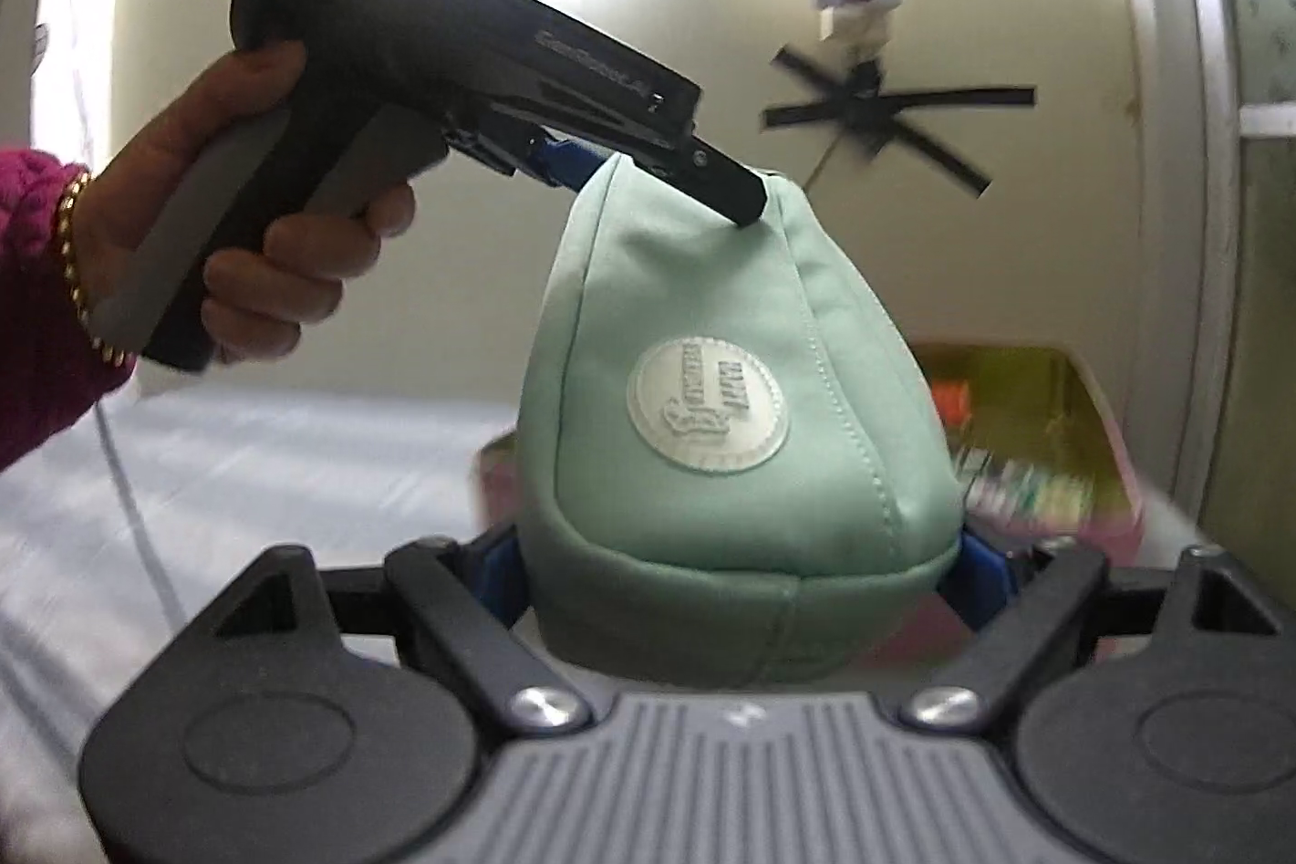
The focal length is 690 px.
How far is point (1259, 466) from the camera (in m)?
0.401
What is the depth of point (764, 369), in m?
0.126
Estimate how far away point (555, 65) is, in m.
0.150
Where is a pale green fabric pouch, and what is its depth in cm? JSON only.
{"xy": [740, 507], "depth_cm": 10.2}
